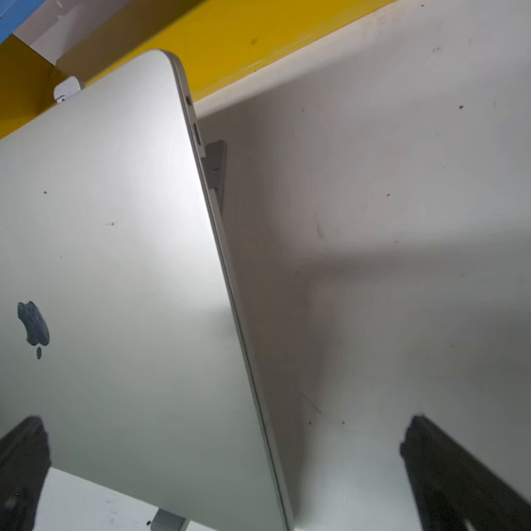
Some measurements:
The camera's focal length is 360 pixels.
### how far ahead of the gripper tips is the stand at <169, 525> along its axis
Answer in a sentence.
Looking down the gripper's axis, the fingertips are behind the stand at <169, 525> by 1.9 inches.

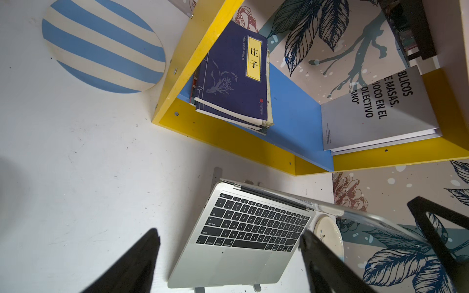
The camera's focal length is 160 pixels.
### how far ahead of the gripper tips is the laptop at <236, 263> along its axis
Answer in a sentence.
Looking down the gripper's axis, the fingertips are behind the laptop at <236, 263> by 5.6 inches.

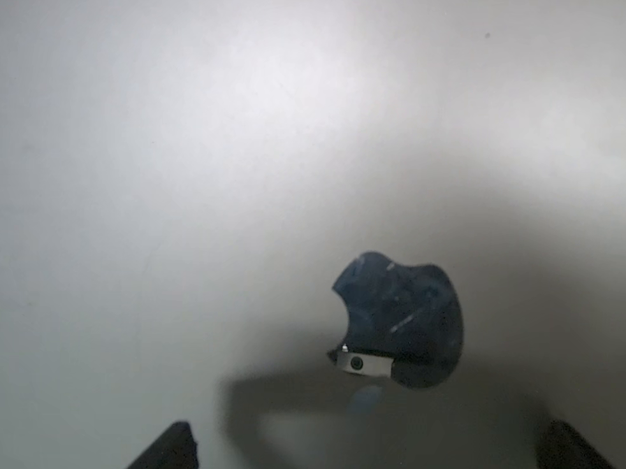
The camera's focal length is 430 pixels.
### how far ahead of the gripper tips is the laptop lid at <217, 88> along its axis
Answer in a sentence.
Looking down the gripper's axis, the fingertips are behind the laptop lid at <217, 88> by 1.1 inches.

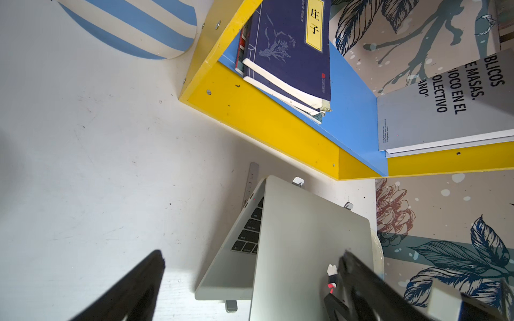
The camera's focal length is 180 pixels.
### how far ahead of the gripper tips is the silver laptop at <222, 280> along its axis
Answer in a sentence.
Looking down the gripper's axis, the fingertips are behind the silver laptop at <222, 280> by 4.1 inches.

